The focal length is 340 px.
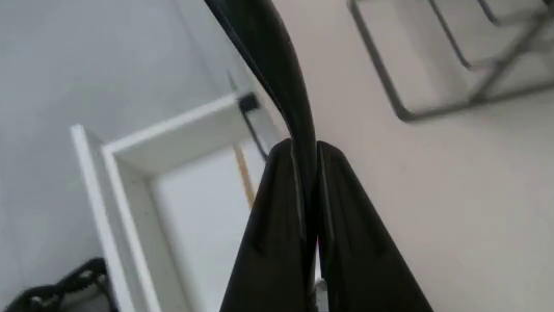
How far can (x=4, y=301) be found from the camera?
93.4cm

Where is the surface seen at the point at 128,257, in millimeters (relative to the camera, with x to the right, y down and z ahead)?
(-199, 136, 451)

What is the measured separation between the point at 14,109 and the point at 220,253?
98.9 centimetres

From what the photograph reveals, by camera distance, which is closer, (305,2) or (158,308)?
(305,2)

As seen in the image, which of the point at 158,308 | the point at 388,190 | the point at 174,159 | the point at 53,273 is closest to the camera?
the point at 388,190

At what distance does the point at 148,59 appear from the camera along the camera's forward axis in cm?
112.4

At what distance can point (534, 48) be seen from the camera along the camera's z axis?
23.5cm

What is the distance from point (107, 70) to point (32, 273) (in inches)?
25.75

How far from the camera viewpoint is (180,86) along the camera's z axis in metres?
1.08

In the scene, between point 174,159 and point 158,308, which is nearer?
point 158,308

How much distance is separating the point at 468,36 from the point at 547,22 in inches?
2.42

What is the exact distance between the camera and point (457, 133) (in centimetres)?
21.0

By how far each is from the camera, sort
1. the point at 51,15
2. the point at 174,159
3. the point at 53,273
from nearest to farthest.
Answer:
the point at 174,159
the point at 53,273
the point at 51,15

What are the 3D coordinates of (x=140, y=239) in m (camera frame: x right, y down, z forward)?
(-0.194, 0.120, 0.482)

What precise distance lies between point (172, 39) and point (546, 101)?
3.685 ft

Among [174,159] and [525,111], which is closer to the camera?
[525,111]

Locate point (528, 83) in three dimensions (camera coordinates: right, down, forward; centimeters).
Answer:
(16.9, -4.9, 22.5)

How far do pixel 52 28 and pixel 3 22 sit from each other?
0.20 metres

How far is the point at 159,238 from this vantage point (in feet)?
1.88

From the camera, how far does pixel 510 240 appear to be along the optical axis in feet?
0.61

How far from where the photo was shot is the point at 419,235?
185 mm

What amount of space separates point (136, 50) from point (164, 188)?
0.71m

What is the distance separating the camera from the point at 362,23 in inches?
9.33
